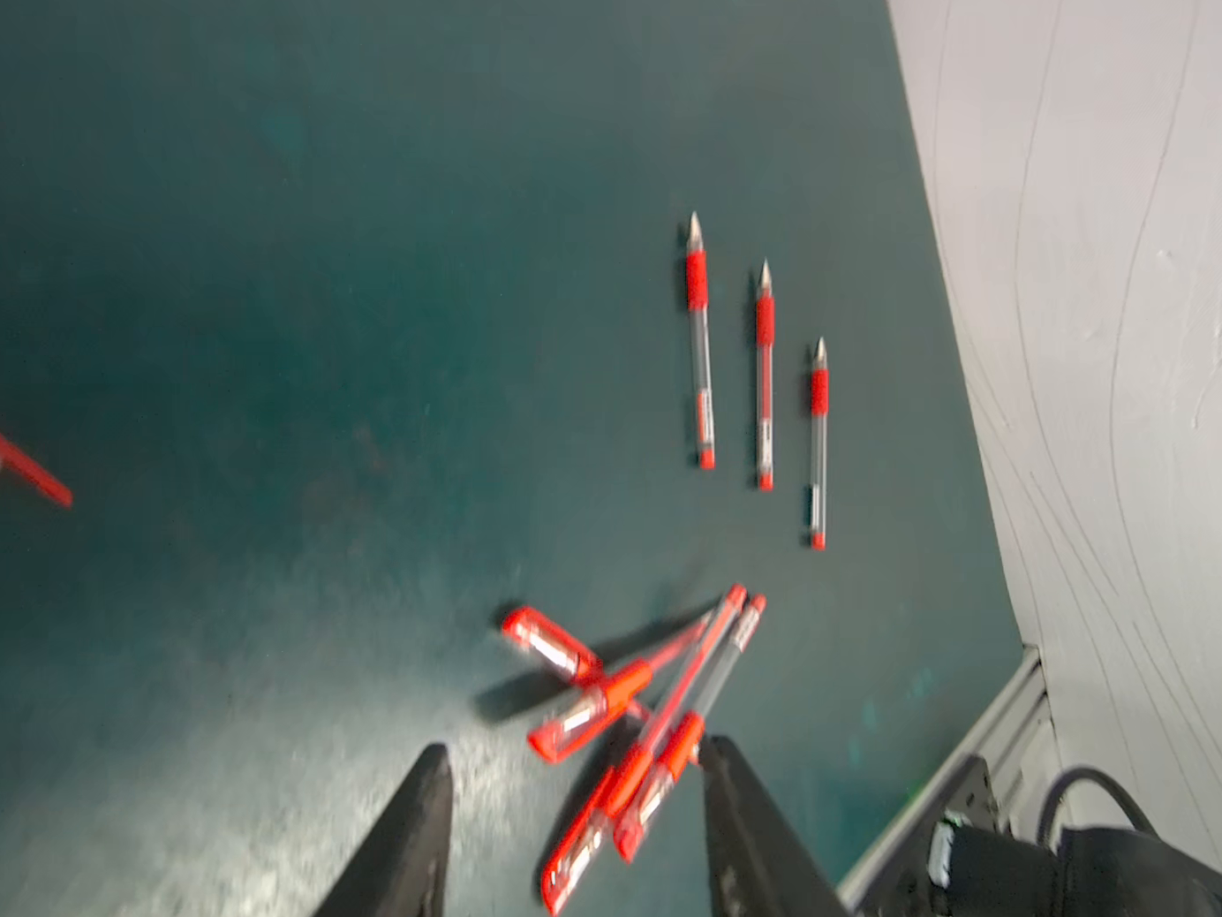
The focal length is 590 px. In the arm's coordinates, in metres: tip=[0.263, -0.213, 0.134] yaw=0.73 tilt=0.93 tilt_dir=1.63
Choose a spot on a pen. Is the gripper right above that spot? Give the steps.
Pen: pixel (694, 234)
Where the gripper would land: (326, 679)
Offset right in the image ≈ 0.183 m
Offset up in the image ≈ 0.207 m
Image right, in the arm's axes = (cos(yaw), sin(yaw)) = (cos(0.73), sin(0.73)) = (0.745, 0.667)
Image up, in the arm's axes = (-sin(yaw), cos(yaw)) = (-0.667, 0.745)
Move = offset right × image right + offset up × image up = 0.183 × (0.745, 0.667) + 0.207 × (-0.667, 0.745) = (-0.002, 0.276) m
Goal = tip + move = (0.263, -0.213) + (-0.002, 0.276) = (0.261, 0.063) m
Length of the move = √((-0.002)² + 0.276²) = 0.276 m
Lined up (within 0.02 m)? 0.276 ≥ 0.02, so no
